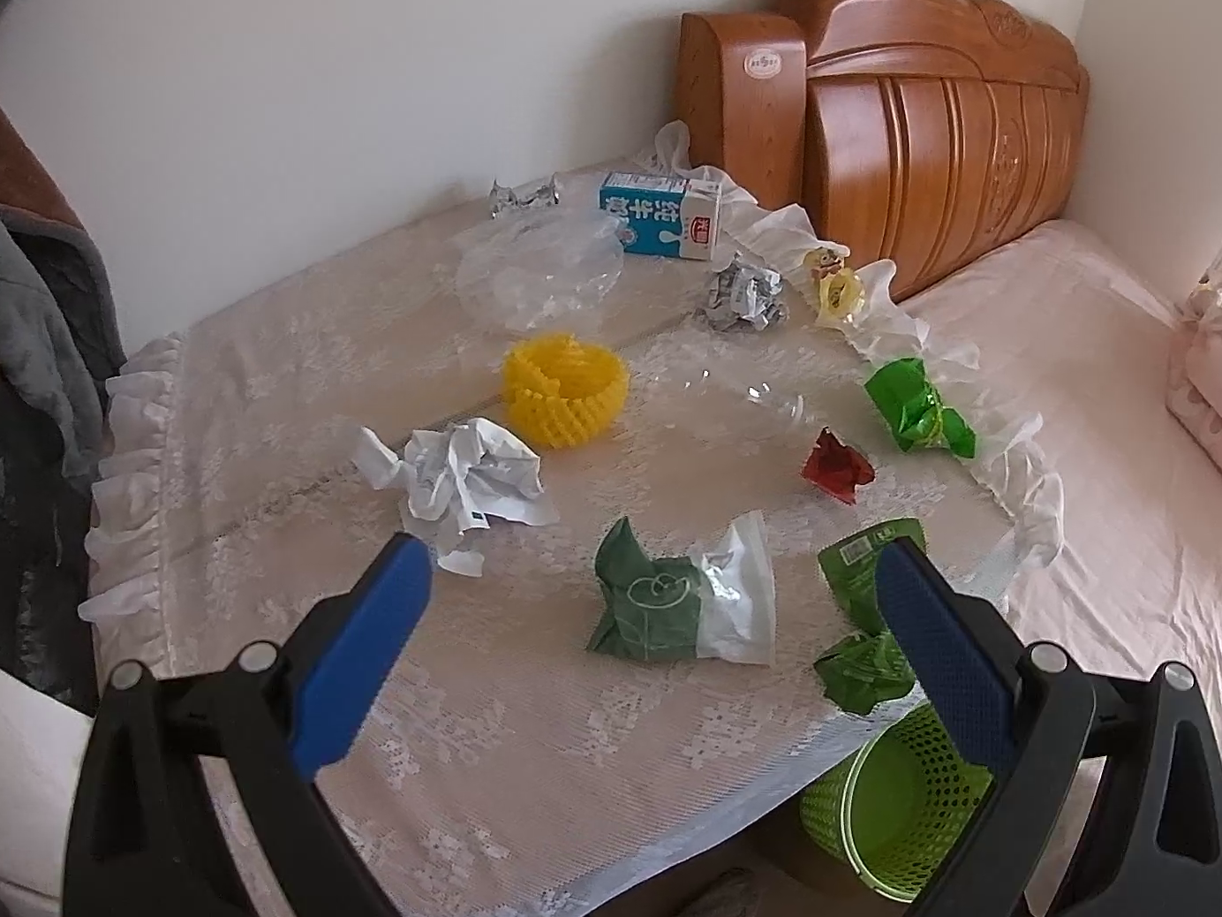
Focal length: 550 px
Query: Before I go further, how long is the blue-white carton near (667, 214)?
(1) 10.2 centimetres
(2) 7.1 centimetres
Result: (1) 10.2 centimetres
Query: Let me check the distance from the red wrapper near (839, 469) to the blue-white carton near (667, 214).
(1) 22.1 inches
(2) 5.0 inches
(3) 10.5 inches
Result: (3) 10.5 inches
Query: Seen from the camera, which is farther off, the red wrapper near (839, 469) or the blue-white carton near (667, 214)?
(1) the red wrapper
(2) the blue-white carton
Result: (2) the blue-white carton
